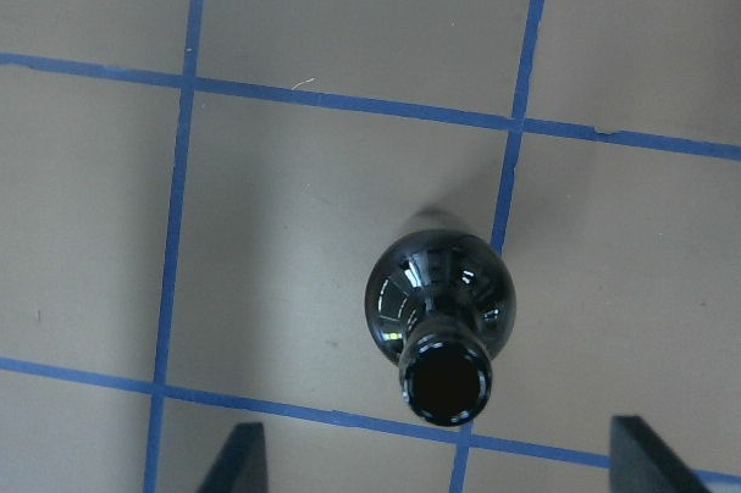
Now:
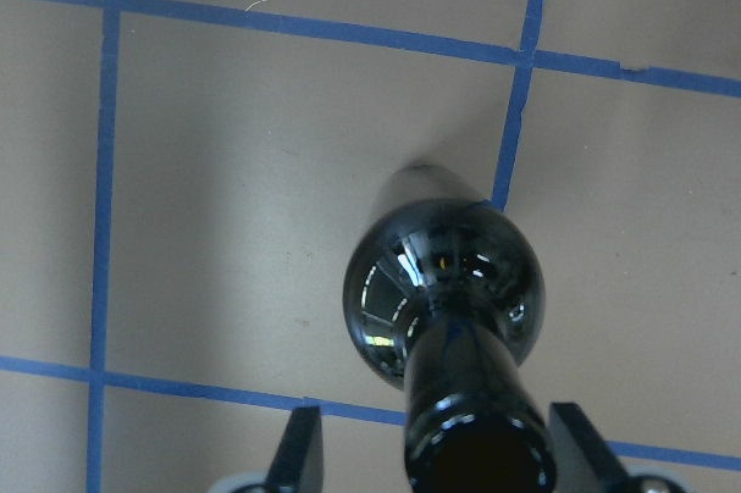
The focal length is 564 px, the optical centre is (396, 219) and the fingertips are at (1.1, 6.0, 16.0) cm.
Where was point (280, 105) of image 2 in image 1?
[317, 163]
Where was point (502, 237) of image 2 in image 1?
[484, 259]
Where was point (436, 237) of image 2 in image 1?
[433, 255]
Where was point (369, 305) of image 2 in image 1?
[383, 309]
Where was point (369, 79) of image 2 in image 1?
[389, 142]
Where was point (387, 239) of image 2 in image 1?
[396, 259]
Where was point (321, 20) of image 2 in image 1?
[352, 96]
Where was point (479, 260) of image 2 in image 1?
[465, 274]
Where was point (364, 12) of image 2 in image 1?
[386, 90]
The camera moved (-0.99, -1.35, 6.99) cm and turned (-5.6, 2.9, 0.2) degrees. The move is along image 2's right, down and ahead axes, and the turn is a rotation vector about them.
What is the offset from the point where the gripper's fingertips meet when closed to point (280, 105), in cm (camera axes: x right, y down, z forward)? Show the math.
Match in image 1: (317, 163)
Lens distortion: small
Without the rotation = (317, 163) rotated by (5.6, -2.9, -0.2) degrees = (286, 106)
Disparity in x = 286 − 280 = 6 px, too small to triangulate
Depth by eye ≈ 33.4 cm
Right of the camera = (x − centre x) × depth ÷ focal length = (280 − 396) × 33.4 ÷ 564 = -6.9 cm
Down from the camera = (y − centre y) × depth ÷ focal length = (105 − 219) × 33.4 ÷ 564 = -6.8 cm
Offset = (right, down, depth) − fingertips = (-6.9, -6.8, 33.4) − (1.1, 6.0, 16.0) = (-8.0, -12.8, 17.4) cm
Between the fingers? no
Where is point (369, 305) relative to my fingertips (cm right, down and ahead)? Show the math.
Match in image 1: (383, 309)
Lens distortion: small
Without the rotation = (383, 309) rotated by (5.6, -2.9, -0.2) degrees = (355, 253)
Disparity in y = 253 − 305 = -52 px
Pixels from centre = 253 − 219 = 34 px
Depth = (focal length × move down − pixels from centre × move ahead) ÷ disparity = (564 × (-1.35) − 34 × 6.99) ÷ (-52) = (-761.4 − 237.66) ÷ (-52) = -999.06 ÷ (-52) = 19.2 cm
Right of the camera = (x − centre x) × depth ÷ focal length = (369 − 396) × 19.2 ÷ 564 = -0.9 cm
Down from the camera = (y − centre y) × depth ÷ focal length = (305 − 219) × 19.2 ÷ 564 = 2.9 cm
Offset = (right, down, depth) − fingertips = (-0.9, 2.9, 19.2) − (1.1, 6.0, 16.0) = (-2.0, -3.1, 3.2) cm
Between the fingers? no
